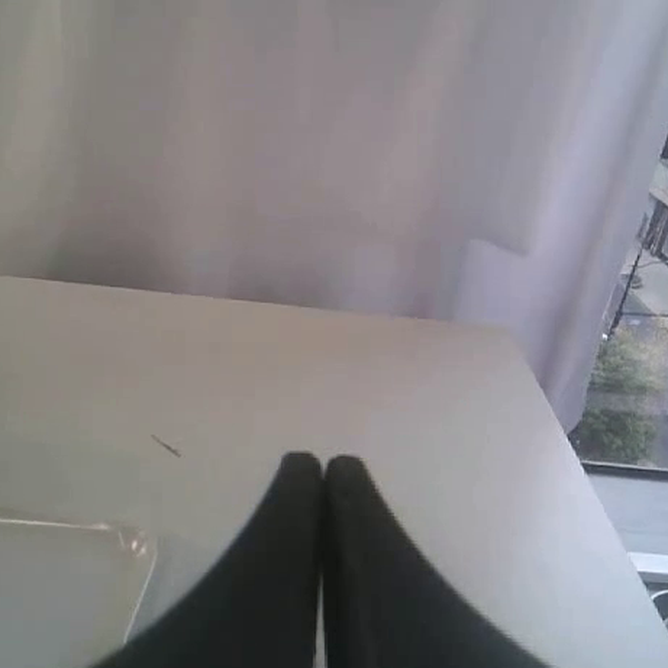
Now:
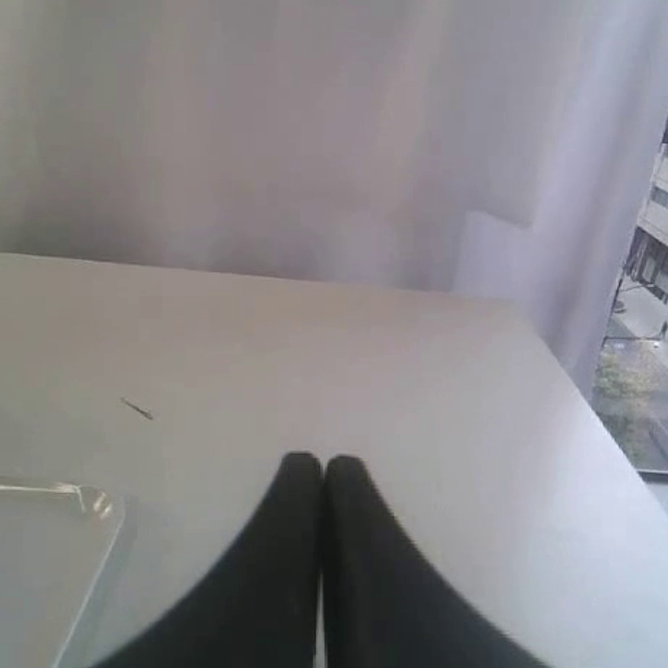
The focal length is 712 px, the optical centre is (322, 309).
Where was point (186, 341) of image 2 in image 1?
[207, 373]
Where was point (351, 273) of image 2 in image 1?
[361, 293]
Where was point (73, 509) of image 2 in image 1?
[113, 546]
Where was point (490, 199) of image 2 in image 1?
[491, 226]
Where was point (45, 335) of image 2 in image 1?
[82, 369]
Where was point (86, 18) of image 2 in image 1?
[112, 66]
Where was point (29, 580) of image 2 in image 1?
[77, 613]
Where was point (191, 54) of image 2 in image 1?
[210, 97]
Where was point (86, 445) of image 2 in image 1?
[120, 483]
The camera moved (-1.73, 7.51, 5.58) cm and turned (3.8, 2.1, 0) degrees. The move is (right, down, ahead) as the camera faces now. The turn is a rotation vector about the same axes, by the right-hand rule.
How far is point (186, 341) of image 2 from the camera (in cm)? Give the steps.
In image 1: (207, 373)
Lens distortion: small
Corrected for the turn = (207, 373) rotated by (-3.8, -2.1, 0) degrees = (179, 422)
Parallax in y = 422 - 341 = 81 px
Pixels from centre = 422 - 309 = 113 px
Depth = (focal length * move down - pixels from centre * move ahead) / parallax = (712 * 7.51 - 113 * 5.58) / 81 = (5347.12 - 630.54) / 81 = 4716.58 / 81 = 58.2 cm
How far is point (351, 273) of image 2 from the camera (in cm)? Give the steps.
In image 1: (361, 293)
Lens distortion: small
Corrected for the turn = (361, 293) rotated by (-3.8, -2.1, 0) degrees = (335, 340)
Parallax in y = 340 - 273 = 67 px
Pixels from centre = 340 - 309 = 31 px
Depth = (focal length * move down - pixels from centre * move ahead) / parallax = (712 * 7.51 - 31 * 5.58) / 67 = (5347.12 - 172.98) / 67 = 5174.14 / 67 = 77.2 cm
